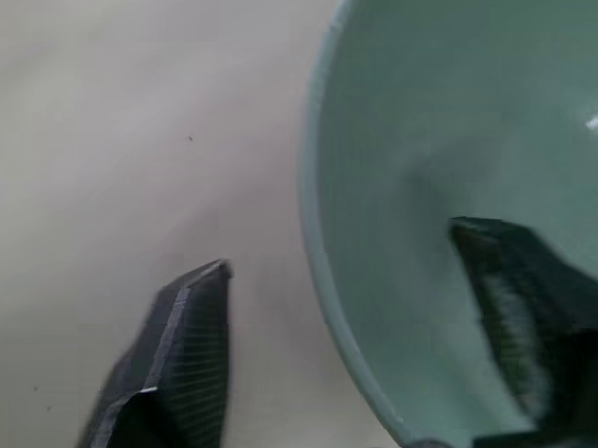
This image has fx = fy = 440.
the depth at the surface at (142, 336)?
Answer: 7.1 centimeters
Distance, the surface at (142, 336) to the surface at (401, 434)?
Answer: 4.7 centimeters
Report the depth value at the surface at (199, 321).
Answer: 7.8 centimeters
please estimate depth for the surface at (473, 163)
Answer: 11.7 centimeters
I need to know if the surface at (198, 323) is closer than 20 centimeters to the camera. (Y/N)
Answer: Y
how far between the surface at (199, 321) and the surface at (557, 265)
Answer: 6.2 centimeters
